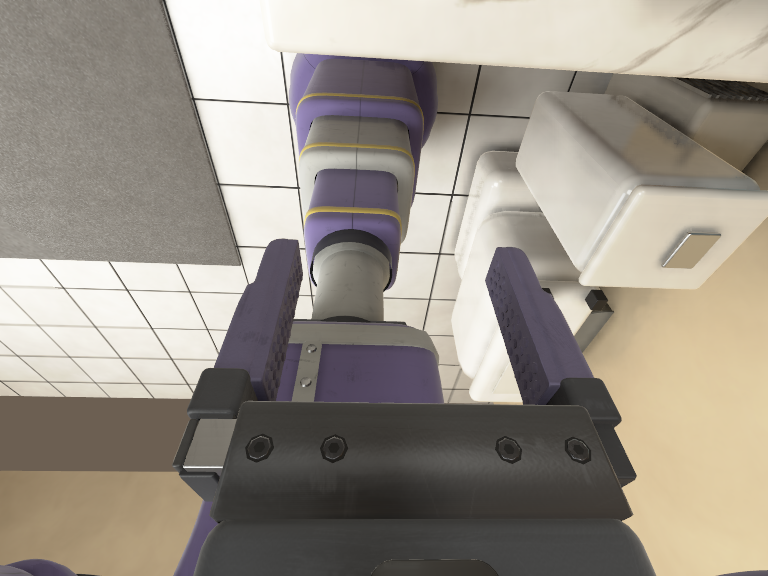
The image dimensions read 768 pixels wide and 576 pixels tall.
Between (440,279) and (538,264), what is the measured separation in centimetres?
74.3

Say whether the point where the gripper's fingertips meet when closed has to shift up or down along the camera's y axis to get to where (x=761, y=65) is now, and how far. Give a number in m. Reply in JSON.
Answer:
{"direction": "up", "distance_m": 0.190}

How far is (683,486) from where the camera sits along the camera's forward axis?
996 mm

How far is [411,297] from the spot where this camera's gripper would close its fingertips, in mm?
1683

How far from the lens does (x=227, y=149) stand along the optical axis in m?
1.257

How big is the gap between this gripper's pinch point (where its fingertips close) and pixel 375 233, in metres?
0.382

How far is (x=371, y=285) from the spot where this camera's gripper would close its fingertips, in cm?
32.6

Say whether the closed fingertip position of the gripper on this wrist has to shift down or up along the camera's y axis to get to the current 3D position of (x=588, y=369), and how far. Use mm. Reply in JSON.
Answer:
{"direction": "down", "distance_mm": 31}

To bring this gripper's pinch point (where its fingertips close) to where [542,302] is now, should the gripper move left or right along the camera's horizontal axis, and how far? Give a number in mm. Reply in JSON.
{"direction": "right", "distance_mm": 42}

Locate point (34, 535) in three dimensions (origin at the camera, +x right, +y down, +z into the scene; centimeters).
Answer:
(-309.4, 219.1, 314.1)

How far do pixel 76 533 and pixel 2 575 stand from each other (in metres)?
4.439

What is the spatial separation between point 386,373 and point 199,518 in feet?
0.549

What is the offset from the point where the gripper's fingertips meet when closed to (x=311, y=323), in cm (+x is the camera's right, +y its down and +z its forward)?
(-8.0, 4.7, 23.6)

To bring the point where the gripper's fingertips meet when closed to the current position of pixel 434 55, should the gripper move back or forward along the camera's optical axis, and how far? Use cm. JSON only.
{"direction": "forward", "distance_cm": 18.1}

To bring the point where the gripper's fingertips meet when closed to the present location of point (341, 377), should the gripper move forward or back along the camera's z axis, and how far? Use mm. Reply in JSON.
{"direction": "forward", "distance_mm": 182}

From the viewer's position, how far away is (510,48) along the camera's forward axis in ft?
1.007

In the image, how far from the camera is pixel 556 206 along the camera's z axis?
80.7cm

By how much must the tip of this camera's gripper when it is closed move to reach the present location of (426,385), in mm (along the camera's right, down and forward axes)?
(33, 96, 184)

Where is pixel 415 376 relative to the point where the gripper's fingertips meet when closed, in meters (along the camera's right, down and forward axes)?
(0.024, 0.090, 0.189)

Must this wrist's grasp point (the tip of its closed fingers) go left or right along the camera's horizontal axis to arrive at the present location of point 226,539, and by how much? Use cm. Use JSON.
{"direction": "left", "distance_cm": 2.8}
